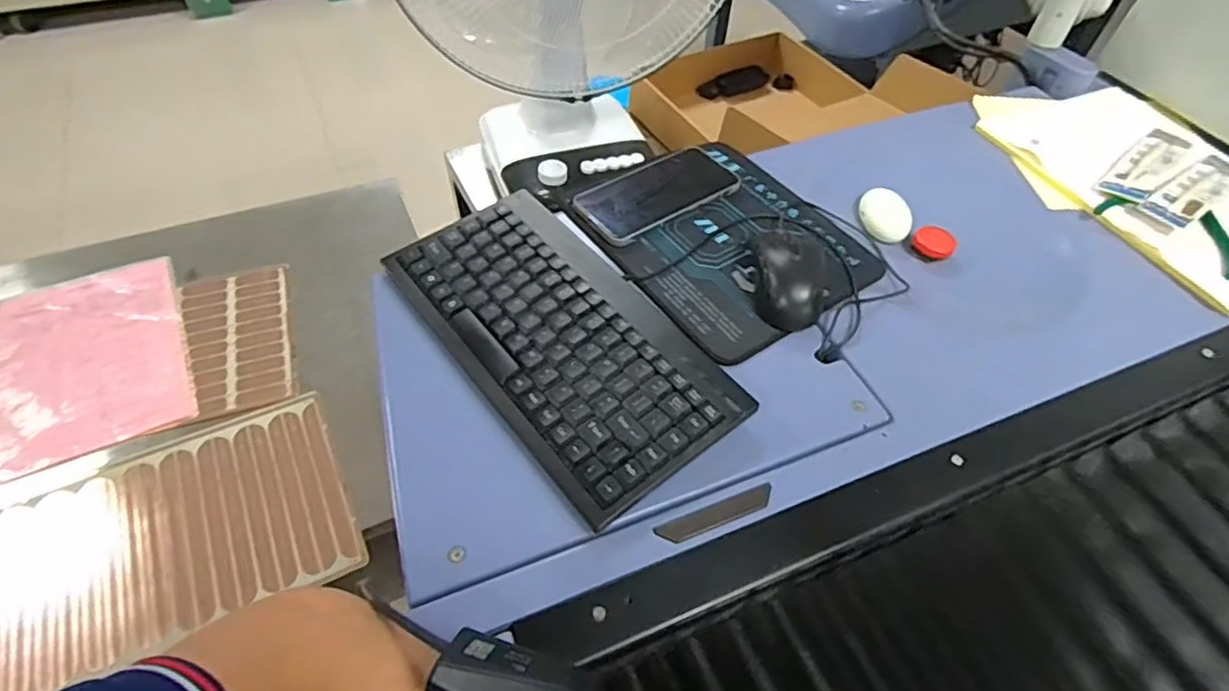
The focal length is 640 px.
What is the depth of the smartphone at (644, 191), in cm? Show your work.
Opposite edges: (591, 226), (727, 168)
True size parallel to the image plane ≈ 14.1 cm
Size in pixels = √((727 − 591)² + (226 − 168)²) = 148 px
Depth = focal length × true size ÷ size in pixels = 640 × 14.1 ÷ 148 = 61.0 cm
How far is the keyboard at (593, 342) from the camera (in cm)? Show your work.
Opposite edges: (467, 215), (676, 470)
True size parallel to the image plane ≈ 25.5 cm
Size in pixels = √((676 − 467)² + (470 − 215)²) = 330 px
Depth = focal length × true size ÷ size in pixels = 640 × 25.5 ÷ 330 = 49.5 cm
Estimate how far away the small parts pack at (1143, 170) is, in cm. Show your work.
Opposite edges: (1113, 196), (1178, 135)
True size parallel to the image plane ≈ 9.6 cm
Size in pixels = √((1178 − 1113)² + (196 − 135)²) = 89 px
Depth = focal length × true size ÷ size in pixels = 640 × 9.6 ÷ 89 = 69.0 cm
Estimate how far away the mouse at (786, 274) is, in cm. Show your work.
Opposite edges: (789, 229), (789, 333)
True size parallel to the image plane ≈ 8.9 cm
Size in pixels = 333 − 229 = 104 px
Depth = focal length × true size ÷ size in pixels = 640 × 8.9 ÷ 104 = 54.8 cm
